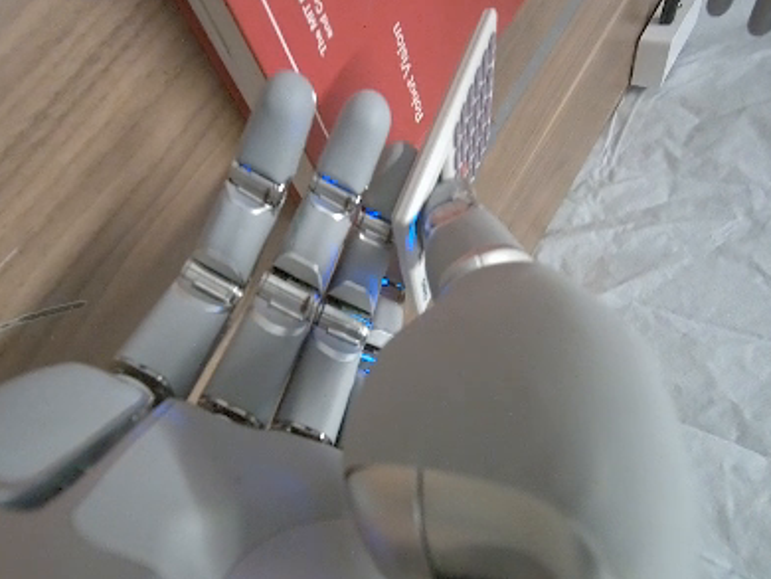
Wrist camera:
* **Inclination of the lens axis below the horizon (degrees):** 31 deg
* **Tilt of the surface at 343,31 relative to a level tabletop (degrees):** 1 deg
